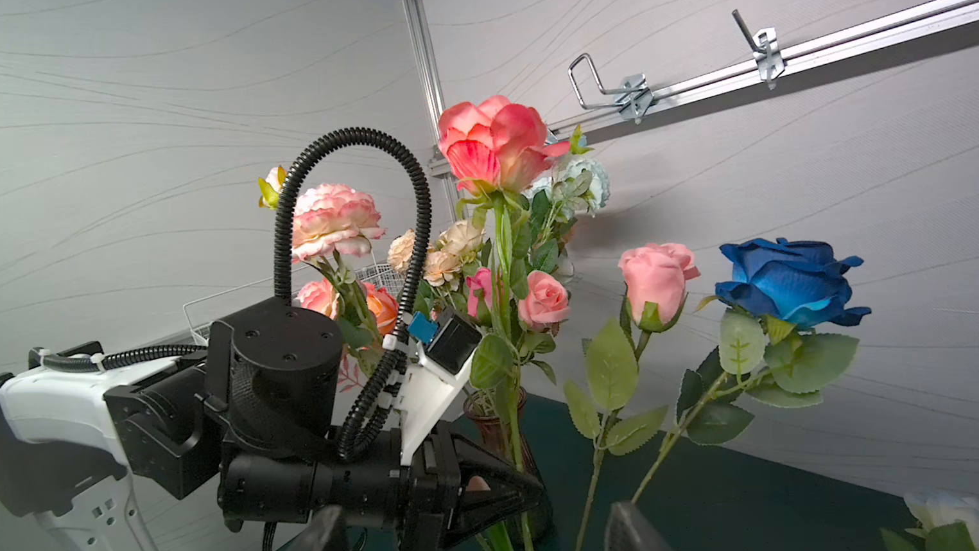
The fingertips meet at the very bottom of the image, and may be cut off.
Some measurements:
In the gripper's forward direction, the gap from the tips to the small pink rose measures 8.6 in.
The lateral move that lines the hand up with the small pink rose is 5.3 in to the right.
